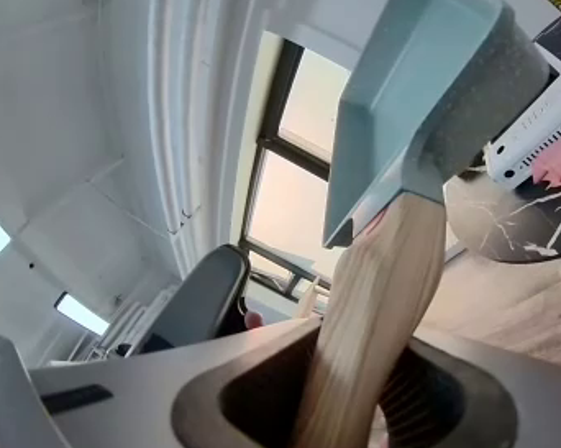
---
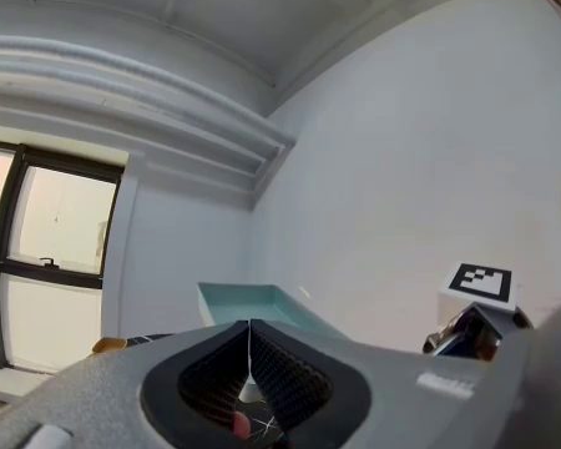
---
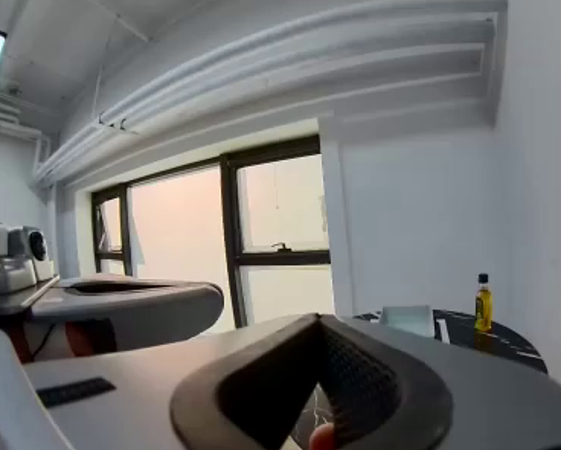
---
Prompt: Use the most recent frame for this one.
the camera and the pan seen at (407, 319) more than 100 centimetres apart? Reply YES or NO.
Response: NO.

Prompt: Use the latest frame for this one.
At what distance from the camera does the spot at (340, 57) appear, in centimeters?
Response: Roughly 99.1 centimetres.

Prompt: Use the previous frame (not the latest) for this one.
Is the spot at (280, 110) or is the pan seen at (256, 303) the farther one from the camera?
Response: Farther: the spot at (280, 110)

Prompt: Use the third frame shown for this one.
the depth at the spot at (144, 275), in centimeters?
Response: Roughly 271.5 centimetres.

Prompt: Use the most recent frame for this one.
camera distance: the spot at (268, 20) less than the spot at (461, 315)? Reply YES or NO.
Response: NO.

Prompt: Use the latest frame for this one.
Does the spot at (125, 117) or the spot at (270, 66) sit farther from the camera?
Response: The spot at (125, 117) lies farther out.

